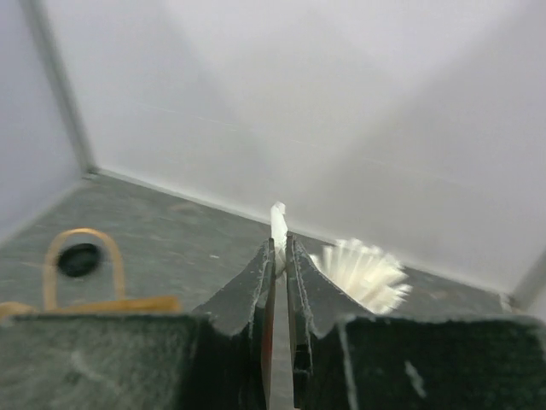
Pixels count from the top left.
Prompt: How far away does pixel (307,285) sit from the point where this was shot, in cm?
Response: Approx. 9.6 cm.

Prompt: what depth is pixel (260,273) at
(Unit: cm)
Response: Approx. 10.5 cm.

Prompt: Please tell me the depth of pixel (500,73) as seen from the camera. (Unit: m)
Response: Approx. 0.583 m.

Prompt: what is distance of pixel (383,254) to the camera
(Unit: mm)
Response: Approx. 578 mm.

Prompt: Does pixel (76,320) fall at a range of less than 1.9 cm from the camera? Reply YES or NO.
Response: NO.

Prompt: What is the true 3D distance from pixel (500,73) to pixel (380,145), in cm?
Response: Approx. 23.5 cm.

